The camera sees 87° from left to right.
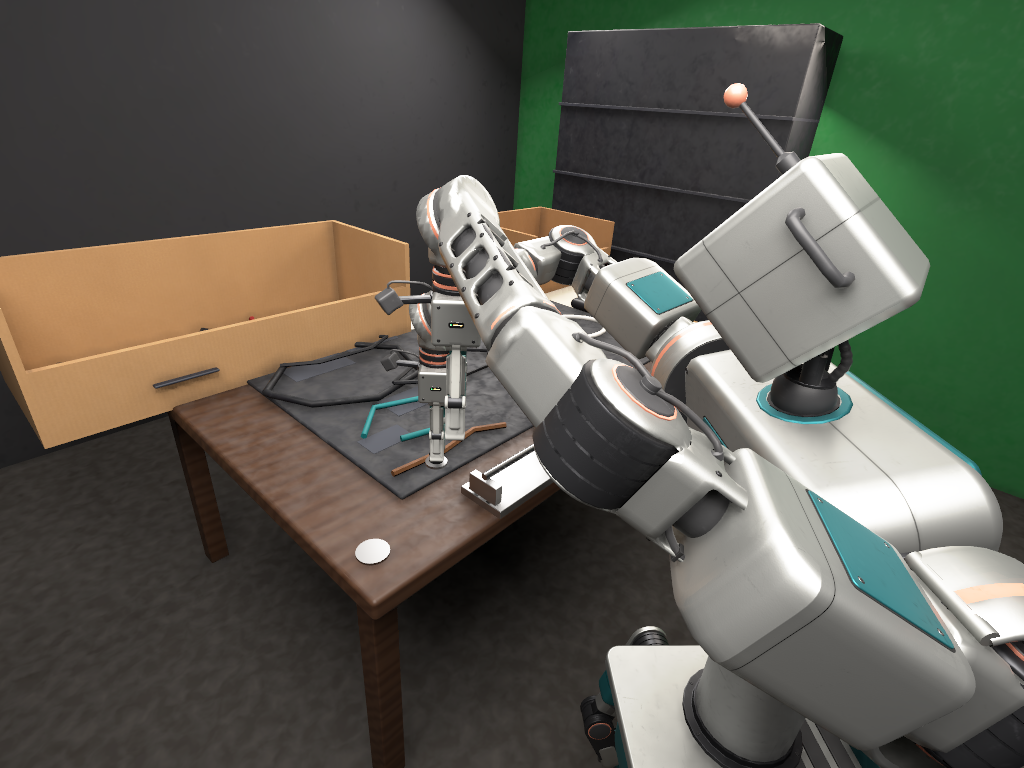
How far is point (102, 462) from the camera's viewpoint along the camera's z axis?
2.350 meters

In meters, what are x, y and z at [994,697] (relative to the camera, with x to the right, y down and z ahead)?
(0.344, 0.223, 0.385)

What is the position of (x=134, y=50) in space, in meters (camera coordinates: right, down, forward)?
(-1.481, -1.308, 2.123)

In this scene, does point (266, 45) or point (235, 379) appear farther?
point (266, 45)

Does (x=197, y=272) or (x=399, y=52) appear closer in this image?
(x=197, y=272)

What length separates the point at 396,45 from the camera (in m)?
2.918

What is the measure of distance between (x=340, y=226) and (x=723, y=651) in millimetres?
2011

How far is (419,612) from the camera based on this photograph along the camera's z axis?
1.766 metres

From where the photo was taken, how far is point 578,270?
1056mm

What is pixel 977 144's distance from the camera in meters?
2.271

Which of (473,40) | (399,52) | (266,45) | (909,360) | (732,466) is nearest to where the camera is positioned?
(732,466)

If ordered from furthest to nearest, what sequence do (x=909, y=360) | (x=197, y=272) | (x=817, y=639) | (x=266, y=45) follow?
1. (x=909, y=360)
2. (x=266, y=45)
3. (x=197, y=272)
4. (x=817, y=639)

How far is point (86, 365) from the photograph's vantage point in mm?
1259

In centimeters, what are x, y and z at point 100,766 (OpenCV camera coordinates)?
(-100.0, 93.0, 131.5)

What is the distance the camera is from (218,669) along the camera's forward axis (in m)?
1.552

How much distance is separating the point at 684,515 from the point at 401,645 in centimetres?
150.4

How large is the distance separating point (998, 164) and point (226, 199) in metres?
3.384

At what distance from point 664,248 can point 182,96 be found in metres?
2.329

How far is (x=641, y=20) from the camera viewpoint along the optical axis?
302.3 centimetres

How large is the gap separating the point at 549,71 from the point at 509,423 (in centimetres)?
296.6

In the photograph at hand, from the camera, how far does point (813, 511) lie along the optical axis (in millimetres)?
402

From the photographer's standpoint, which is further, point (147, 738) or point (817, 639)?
point (147, 738)

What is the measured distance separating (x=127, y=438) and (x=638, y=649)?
251.8 cm
